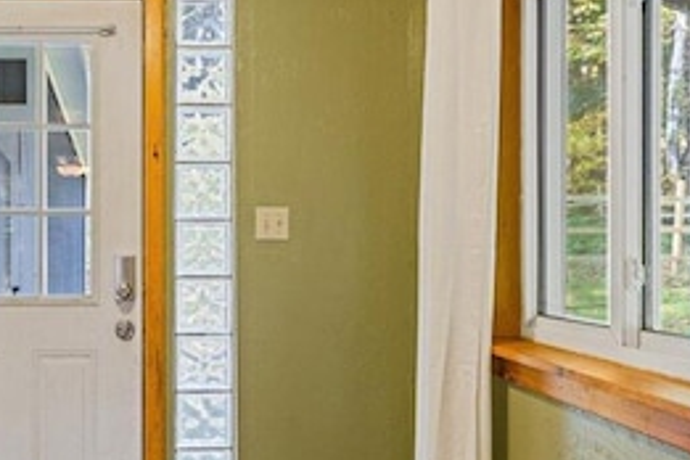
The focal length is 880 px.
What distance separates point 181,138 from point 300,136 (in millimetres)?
395

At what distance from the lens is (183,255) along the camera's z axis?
2.91 metres

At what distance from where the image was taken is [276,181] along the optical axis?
2.91 meters

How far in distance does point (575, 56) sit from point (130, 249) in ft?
4.79

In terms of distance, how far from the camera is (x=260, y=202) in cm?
290

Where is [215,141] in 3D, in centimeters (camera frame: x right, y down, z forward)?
(-44, -30, 293)

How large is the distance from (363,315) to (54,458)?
1130 mm

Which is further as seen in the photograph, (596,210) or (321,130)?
(321,130)

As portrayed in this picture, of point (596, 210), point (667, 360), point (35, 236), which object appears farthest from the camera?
point (35, 236)

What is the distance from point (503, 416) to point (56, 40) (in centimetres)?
179

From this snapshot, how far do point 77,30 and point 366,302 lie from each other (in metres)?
1.31

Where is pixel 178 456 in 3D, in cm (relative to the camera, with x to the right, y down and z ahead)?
(-56, 76, 292)

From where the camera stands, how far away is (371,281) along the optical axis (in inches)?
118

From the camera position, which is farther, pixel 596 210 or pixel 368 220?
pixel 368 220

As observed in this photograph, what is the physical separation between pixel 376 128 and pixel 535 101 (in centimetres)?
73

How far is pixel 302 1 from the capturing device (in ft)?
9.58

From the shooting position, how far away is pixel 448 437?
224cm

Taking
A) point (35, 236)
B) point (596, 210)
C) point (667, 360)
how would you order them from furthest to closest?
1. point (35, 236)
2. point (596, 210)
3. point (667, 360)

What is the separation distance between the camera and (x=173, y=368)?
9.43ft

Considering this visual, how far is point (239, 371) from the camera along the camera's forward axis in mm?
2881

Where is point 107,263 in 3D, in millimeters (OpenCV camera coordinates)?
(-786, 110, 2816)

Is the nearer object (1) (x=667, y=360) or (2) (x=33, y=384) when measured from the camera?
(1) (x=667, y=360)

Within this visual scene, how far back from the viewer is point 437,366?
7.39 ft
